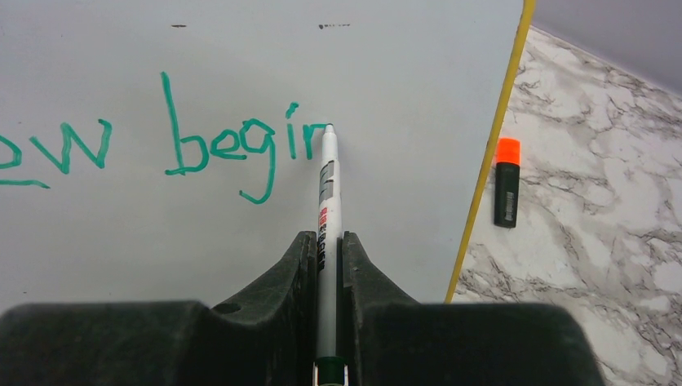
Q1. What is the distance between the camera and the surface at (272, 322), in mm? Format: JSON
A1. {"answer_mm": 58}

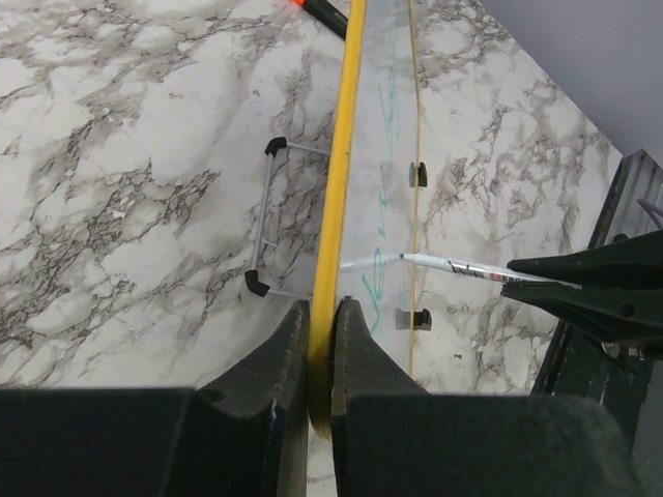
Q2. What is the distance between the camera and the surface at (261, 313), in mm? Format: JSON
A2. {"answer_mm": 368}

